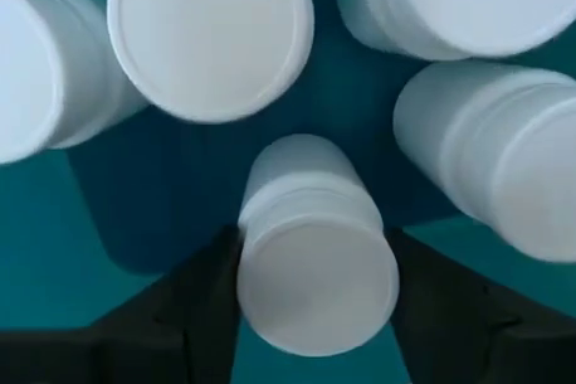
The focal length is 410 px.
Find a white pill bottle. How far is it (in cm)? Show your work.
Pixel: (308, 257)
Edges: (244, 246), (389, 246)
Size in pixels = 389 - 244 = 145 px
Physical size ≈ 3.0 cm
Depth = focal length * physical size / size in pixels = 410 * 3.0 / 145 = 8.5 cm
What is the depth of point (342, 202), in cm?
9.0
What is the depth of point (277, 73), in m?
0.070
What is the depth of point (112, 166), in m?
0.152
